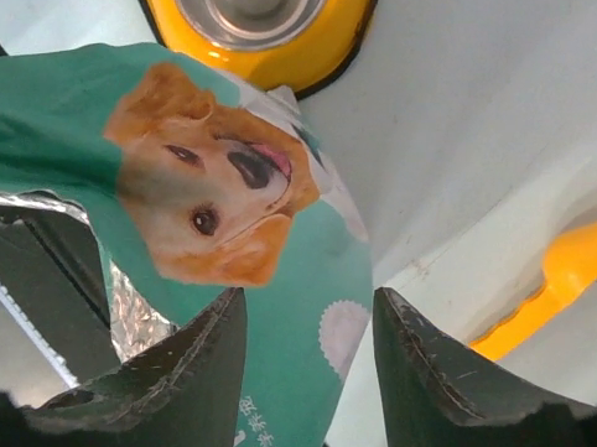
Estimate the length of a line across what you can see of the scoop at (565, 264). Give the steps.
Real span ~ 4.5 cm
Opposite edges: (550, 245), (585, 289)
Span in pixels = sqrt((585 - 550)**2 + (289 - 245)**2) = 56 px
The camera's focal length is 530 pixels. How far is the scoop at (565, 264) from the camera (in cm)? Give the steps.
Depth = focal length * real span / span in pixels = 530 * 4.5 / 56 = 42.6 cm
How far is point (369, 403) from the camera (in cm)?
50.8
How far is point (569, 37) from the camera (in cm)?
47.6
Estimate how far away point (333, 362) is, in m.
0.232
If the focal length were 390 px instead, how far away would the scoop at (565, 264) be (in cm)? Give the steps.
Depth = focal length * real span / span in pixels = 390 * 4.5 / 56 = 31.3 cm
